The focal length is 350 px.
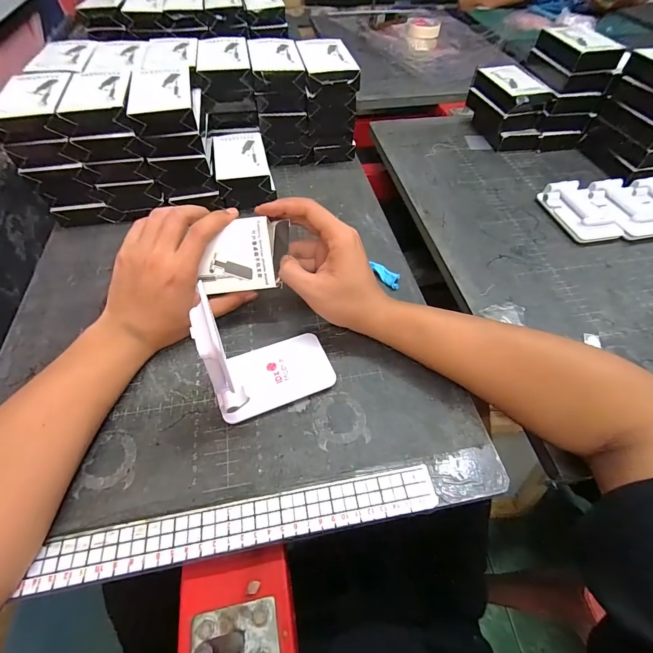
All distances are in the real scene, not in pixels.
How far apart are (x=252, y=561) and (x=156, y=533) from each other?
0.248ft

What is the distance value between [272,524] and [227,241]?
251mm

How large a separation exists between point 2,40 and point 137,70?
99.6 centimetres

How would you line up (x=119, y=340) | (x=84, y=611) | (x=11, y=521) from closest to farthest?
(x=11, y=521) < (x=119, y=340) < (x=84, y=611)

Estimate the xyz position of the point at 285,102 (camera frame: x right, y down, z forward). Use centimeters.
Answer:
(-5.8, -31.4, 48.8)

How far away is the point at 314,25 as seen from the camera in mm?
1024

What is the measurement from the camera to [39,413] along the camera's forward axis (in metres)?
0.252

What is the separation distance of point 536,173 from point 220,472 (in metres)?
0.623

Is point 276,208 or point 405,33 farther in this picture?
point 405,33

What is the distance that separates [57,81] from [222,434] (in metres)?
0.461

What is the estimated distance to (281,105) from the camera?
0.491m

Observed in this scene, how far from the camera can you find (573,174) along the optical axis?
55.4 cm

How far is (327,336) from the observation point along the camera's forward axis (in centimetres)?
36.8

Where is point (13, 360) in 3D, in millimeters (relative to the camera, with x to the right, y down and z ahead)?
(-310, 34, 345)

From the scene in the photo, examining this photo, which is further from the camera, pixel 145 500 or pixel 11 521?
pixel 145 500

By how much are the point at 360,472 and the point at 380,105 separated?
0.720 m

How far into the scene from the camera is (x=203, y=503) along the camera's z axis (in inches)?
10.78

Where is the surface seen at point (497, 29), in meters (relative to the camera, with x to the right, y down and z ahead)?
(0.451, -0.784, 0.919)

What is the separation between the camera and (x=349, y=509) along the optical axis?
272 millimetres

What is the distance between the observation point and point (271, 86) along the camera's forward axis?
0.470 m

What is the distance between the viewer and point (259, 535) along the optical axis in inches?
10.29

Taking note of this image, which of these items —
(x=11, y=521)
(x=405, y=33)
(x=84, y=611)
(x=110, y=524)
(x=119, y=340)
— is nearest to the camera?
(x=11, y=521)

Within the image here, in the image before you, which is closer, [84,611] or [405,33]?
[84,611]
